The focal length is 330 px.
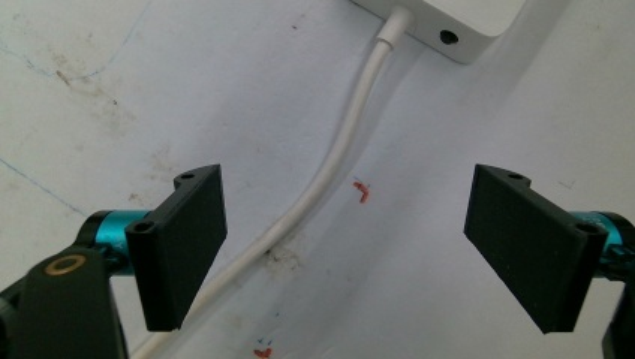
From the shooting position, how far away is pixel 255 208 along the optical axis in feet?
0.546

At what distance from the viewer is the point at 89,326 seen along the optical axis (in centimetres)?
5.0

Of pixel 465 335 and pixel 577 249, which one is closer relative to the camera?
pixel 577 249

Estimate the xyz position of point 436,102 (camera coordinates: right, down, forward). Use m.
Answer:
(0.061, -0.039, 0.165)

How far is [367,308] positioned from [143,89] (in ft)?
0.539

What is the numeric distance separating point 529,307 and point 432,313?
0.286ft

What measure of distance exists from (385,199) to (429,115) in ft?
0.158

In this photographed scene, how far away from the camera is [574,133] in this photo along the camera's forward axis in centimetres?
16.1

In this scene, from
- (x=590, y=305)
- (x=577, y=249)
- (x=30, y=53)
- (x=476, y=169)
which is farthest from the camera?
(x=30, y=53)

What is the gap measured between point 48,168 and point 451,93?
21.7 centimetres

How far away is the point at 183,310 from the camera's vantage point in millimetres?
78

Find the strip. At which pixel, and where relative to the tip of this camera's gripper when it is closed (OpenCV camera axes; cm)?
(457, 23), offset (5.1, -7.4, 2.7)

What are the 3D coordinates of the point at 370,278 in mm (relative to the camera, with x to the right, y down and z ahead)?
(27, 50, 161)

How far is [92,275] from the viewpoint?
6.1cm

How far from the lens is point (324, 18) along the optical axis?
0.171 metres

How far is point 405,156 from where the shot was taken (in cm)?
16.4

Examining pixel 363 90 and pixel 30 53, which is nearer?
pixel 363 90

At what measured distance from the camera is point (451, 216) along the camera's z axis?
16.1cm
